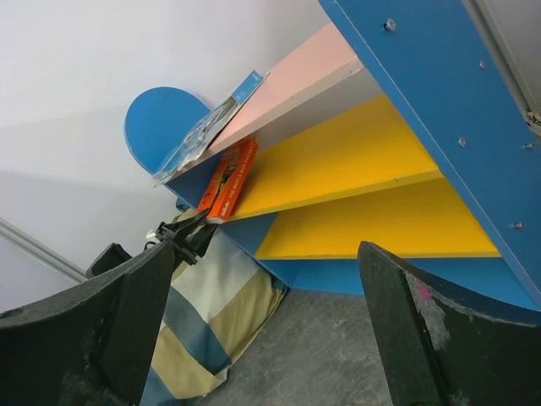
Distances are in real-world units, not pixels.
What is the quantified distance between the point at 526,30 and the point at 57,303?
0.780 meters

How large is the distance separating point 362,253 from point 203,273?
67.3 cm

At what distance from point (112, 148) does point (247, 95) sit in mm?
459

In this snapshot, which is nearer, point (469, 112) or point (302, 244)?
point (469, 112)

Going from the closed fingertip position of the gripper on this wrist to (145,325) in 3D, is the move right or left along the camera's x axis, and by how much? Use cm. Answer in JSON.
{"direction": "left", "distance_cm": 4.2}

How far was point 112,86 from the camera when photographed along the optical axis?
2.383ft

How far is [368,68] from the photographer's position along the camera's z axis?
25.8 cm

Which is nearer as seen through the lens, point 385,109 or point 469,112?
point 469,112

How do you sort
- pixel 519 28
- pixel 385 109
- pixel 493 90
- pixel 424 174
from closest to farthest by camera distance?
pixel 424 174 → pixel 493 90 → pixel 385 109 → pixel 519 28

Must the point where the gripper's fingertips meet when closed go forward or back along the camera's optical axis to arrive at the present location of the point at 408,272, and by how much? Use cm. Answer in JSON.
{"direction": "back", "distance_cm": 4.7}

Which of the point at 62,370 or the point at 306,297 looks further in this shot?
the point at 306,297

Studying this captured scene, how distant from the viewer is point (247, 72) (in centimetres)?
69.9

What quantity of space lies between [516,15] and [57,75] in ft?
2.983

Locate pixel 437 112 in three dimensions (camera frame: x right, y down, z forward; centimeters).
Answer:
(14.9, -8.1, 29.1)

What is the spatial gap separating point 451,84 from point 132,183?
2.507 feet

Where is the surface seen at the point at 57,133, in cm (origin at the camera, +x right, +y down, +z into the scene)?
(-51.3, -17.1, 79.3)

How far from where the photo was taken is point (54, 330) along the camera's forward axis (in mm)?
68

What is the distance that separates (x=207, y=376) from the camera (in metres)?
0.724

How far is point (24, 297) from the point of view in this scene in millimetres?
899

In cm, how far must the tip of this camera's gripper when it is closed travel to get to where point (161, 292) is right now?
4.7

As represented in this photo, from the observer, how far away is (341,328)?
62.2cm

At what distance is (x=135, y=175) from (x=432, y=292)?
2.818ft

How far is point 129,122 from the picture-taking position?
0.632 meters

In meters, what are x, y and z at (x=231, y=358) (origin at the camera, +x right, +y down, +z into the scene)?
(-0.088, 0.360, 0.767)

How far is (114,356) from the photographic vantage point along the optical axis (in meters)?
0.094

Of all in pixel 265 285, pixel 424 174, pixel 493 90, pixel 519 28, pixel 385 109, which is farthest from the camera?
pixel 265 285

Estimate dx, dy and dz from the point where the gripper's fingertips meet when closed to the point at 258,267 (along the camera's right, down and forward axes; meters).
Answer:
(-0.025, 0.136, 0.662)
